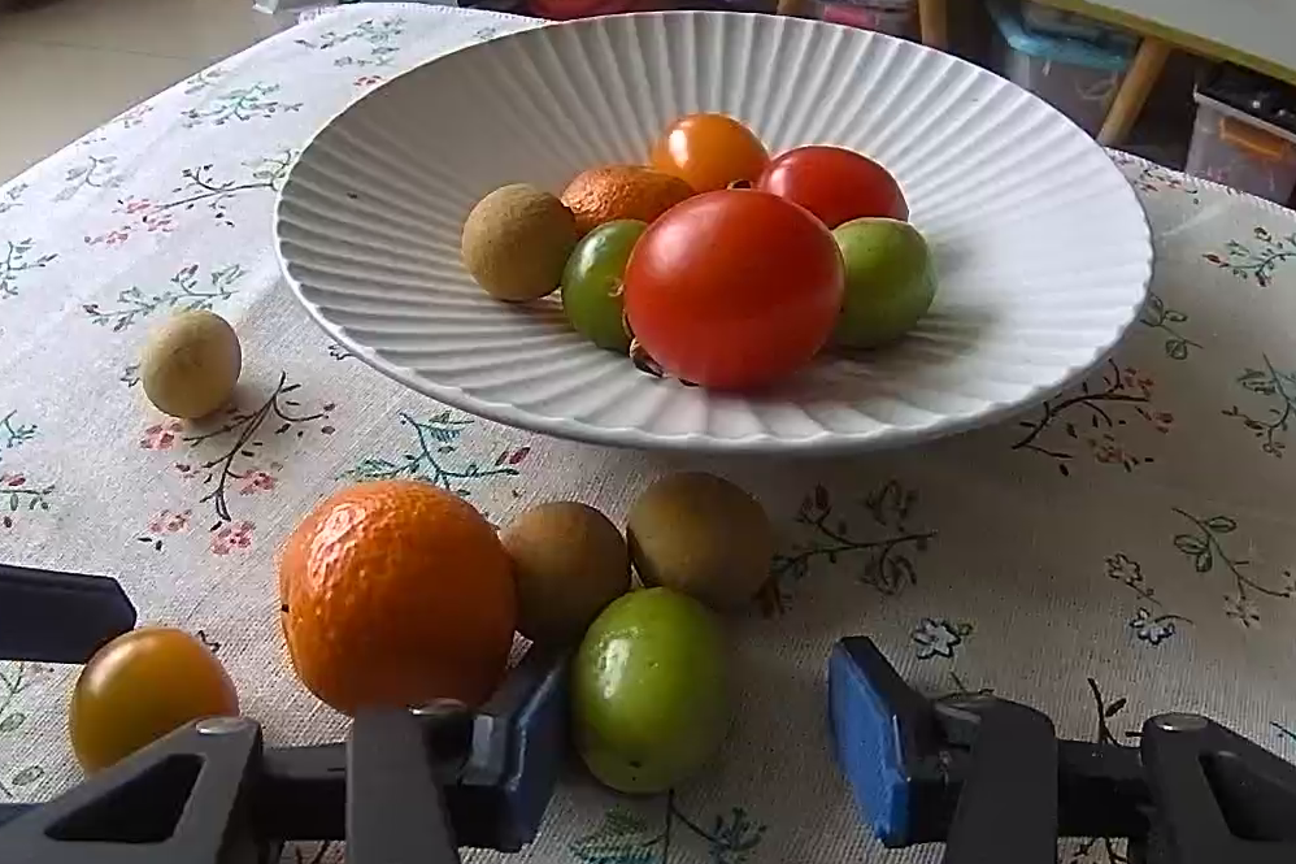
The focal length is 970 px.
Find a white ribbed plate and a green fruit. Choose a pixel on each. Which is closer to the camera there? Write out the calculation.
White ribbed plate: pixel (1033, 182), depth ≈ 24.0 cm
Green fruit: pixel (642, 690), depth ≈ 14.0 cm
Comparison: 14.0 < 24.0
Closer to the camera: green fruit
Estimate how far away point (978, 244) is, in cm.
23.2
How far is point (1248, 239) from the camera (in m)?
0.289
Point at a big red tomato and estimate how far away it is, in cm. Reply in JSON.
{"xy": [736, 283], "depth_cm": 16.5}
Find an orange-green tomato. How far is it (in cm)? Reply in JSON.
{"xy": [149, 690], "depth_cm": 13.4}
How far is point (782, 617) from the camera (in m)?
0.175
